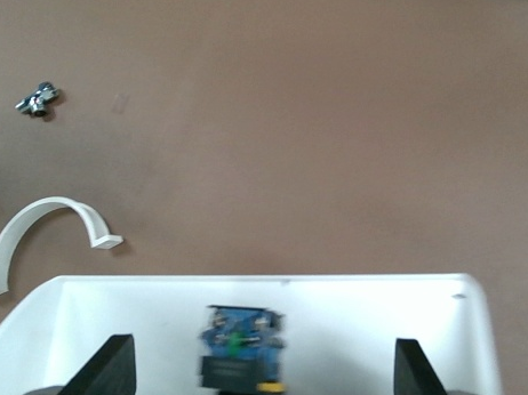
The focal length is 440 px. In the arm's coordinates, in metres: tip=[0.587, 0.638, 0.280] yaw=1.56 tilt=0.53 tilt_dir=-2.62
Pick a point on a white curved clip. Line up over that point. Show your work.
White curved clip: at (101, 239)
Going straight down, the gripper lands at: (320, 343)
Offset right in the image ≈ -0.303 m
Offset up in the image ≈ 0.117 m
Image right, in the arm's axes = (cos(yaw), sin(yaw)) = (cos(1.56), sin(1.56)) = (0.011, 1.000)
Image up, in the arm's axes = (-sin(yaw), cos(yaw)) = (-1.000, 0.011)
Move = offset right * image right + offset up * image up = -0.303 * (0.011, 1.000) + 0.117 * (-1.000, 0.011) = (-0.120, -0.302) m
Target = tip + move = (0.587, 0.638) + (-0.120, -0.302) = (0.467, 0.336) m
Length of the move = sqrt((-0.120)^2 + (-0.302)^2) = 0.325 m
Already lined up (within 0.02 m)? 0.325 >= 0.02, so no
